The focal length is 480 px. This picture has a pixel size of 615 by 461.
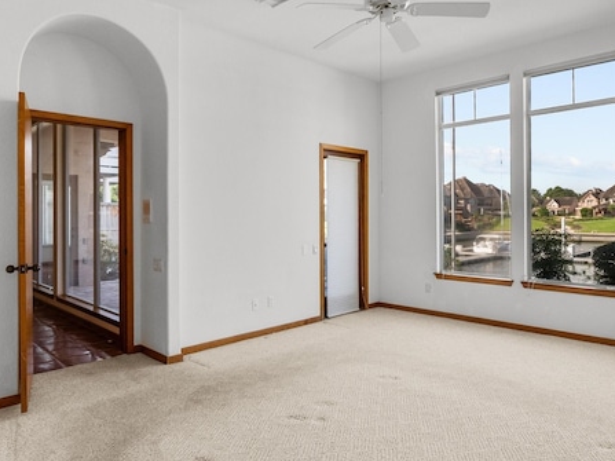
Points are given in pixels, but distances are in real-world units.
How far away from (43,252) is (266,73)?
478cm

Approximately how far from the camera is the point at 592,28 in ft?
15.6

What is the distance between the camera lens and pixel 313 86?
571 centimetres

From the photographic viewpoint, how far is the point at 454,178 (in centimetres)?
602

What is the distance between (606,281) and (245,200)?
3749 mm

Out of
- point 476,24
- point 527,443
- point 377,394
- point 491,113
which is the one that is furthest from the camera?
point 491,113

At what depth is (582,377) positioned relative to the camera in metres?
3.89

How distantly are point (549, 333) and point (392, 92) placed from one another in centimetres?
352

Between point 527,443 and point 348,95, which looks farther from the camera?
point 348,95

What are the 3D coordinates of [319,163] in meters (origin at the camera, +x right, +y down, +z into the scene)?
(0.15, -0.81, 5.79)

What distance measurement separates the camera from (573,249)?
16.9 feet

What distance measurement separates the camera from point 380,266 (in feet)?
22.0

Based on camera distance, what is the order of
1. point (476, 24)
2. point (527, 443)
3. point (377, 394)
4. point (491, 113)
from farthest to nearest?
point (491, 113)
point (476, 24)
point (377, 394)
point (527, 443)

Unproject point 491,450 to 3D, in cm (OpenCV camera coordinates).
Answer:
(102, 121, 271)

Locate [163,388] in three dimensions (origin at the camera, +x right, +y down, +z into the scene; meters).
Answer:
(-1.08, 1.18, 3.65)

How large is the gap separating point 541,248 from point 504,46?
2246 mm

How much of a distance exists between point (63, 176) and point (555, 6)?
20.4ft

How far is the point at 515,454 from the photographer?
266 cm

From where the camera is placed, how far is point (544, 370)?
160 inches

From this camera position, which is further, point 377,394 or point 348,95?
point 348,95

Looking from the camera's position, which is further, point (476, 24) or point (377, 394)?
point (476, 24)

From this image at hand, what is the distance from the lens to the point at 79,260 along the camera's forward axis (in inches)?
254

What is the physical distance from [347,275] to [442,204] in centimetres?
151
